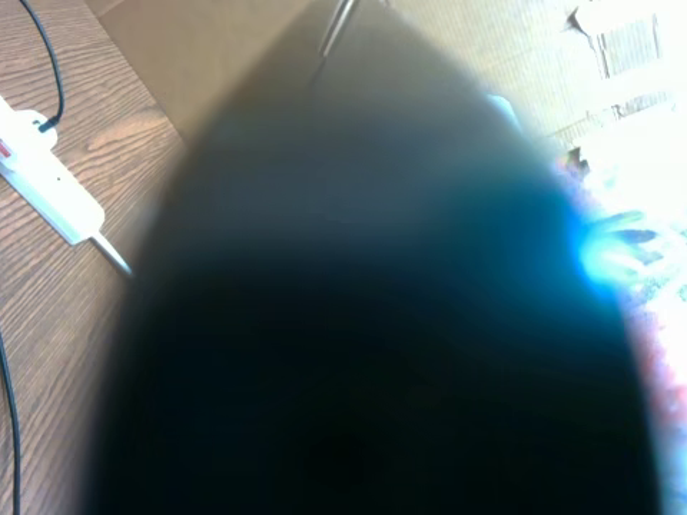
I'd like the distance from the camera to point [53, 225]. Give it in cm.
It's about 54.6 cm away.

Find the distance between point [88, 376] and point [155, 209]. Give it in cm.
I get 30.3 cm.

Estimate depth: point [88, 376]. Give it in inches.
It's about 20.1 in away.

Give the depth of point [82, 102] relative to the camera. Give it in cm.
The depth is 68.6 cm.

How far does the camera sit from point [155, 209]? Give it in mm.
Estimated at 732 mm.

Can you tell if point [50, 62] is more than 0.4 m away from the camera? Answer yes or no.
yes

